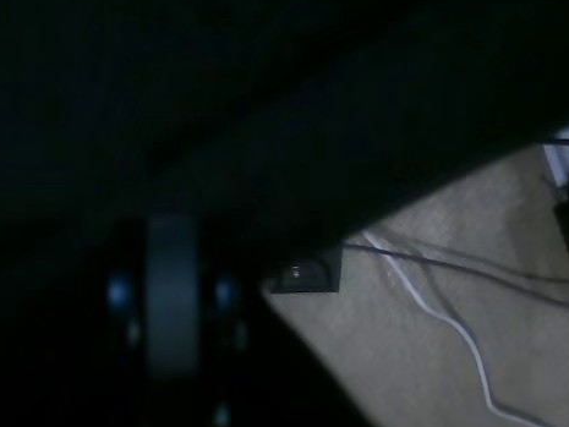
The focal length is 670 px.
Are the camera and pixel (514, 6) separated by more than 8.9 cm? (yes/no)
Yes.
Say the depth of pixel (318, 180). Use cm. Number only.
11.8
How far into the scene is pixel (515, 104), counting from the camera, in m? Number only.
0.115
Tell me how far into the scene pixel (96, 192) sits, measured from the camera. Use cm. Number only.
12.1
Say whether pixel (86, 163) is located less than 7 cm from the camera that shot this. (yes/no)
No.
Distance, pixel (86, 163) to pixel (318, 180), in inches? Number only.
1.6
